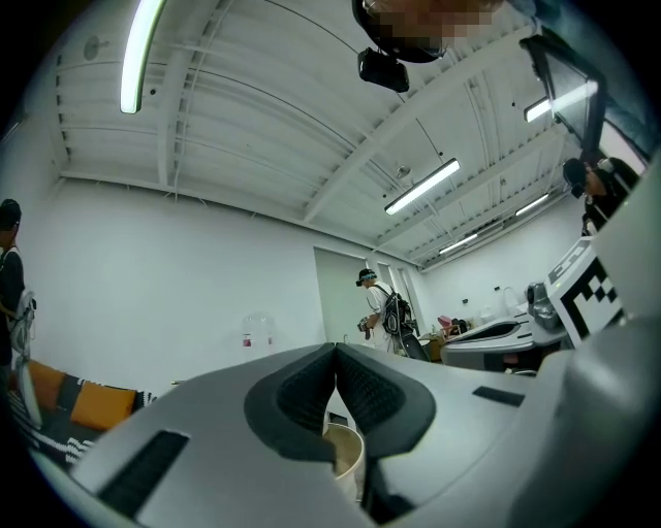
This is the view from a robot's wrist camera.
Prompt: Please tell me whether point (274, 242) or point (333, 133) is farther from the camera.
Response: Point (274, 242) is farther.

Prompt: What's the depth to point (272, 174) (centimeters)? Roughly is fine.
Response: Its depth is about 173 centimeters.

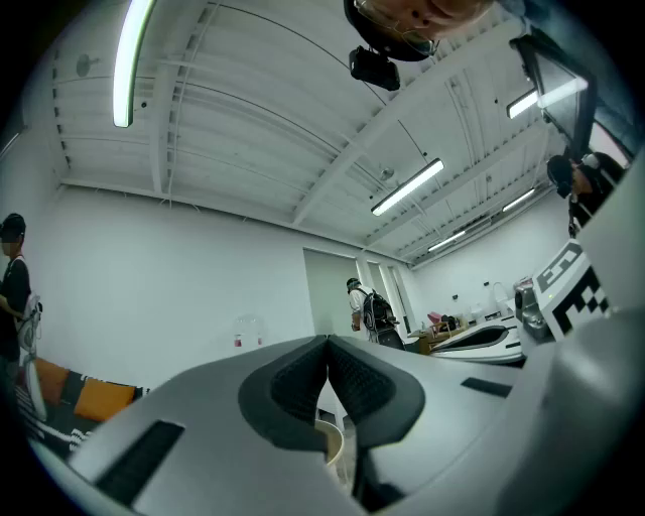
Prompt: Please tell me whether point (307, 258) or point (387, 292) is farther from the camera.
Response: Point (387, 292) is farther.

Prompt: What's the depth to point (393, 220) (centimeters)? Roughly is fine.
Response: Its depth is about 308 centimeters.

